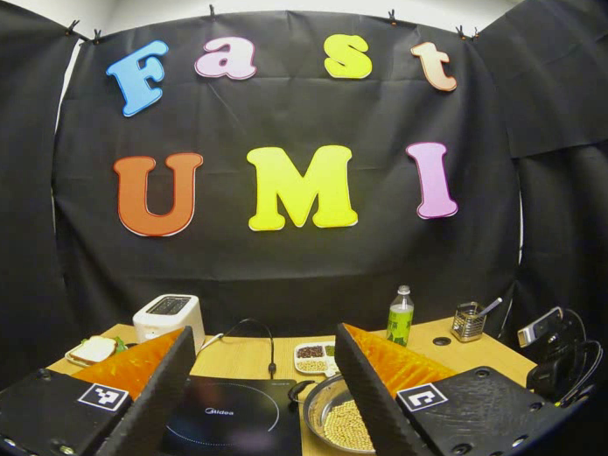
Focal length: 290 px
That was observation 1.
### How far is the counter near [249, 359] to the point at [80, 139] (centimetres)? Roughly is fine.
97

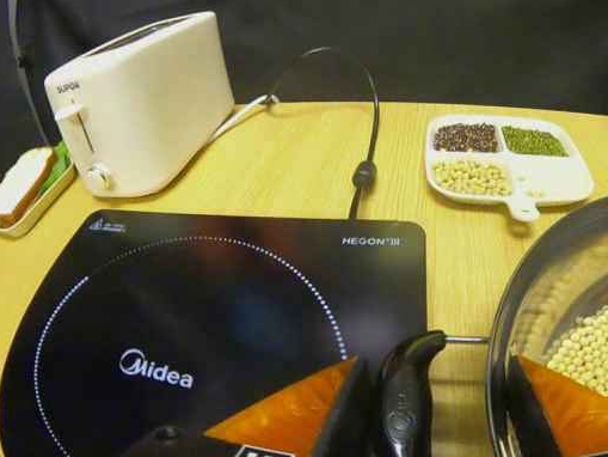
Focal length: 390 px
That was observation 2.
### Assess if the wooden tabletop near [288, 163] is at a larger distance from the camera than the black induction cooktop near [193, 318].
yes

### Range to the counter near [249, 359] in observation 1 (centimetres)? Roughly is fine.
61

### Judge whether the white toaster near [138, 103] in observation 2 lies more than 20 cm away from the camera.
yes

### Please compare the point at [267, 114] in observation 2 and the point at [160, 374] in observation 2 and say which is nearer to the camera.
point at [160, 374] in observation 2

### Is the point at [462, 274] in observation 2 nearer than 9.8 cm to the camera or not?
no

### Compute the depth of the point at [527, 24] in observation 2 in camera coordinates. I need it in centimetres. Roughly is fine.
40

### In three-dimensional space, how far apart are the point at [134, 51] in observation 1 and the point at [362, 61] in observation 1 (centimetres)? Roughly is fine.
89

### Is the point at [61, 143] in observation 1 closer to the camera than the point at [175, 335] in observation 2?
no

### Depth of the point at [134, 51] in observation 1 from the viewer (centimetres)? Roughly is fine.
72

